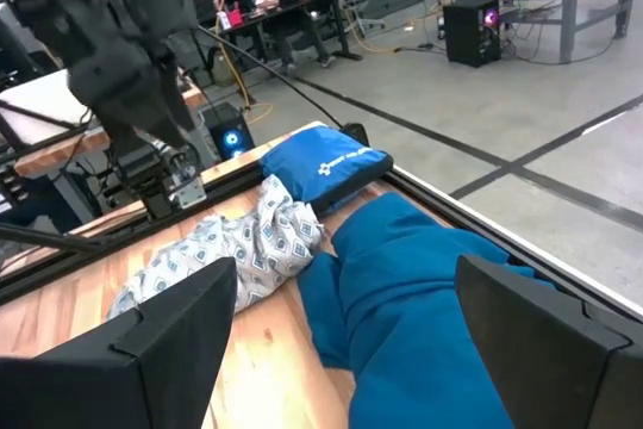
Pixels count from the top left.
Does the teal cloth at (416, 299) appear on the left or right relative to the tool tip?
right
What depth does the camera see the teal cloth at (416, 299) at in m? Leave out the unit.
0.339
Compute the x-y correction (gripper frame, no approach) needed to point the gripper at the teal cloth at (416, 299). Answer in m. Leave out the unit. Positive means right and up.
(0.074, -0.134)
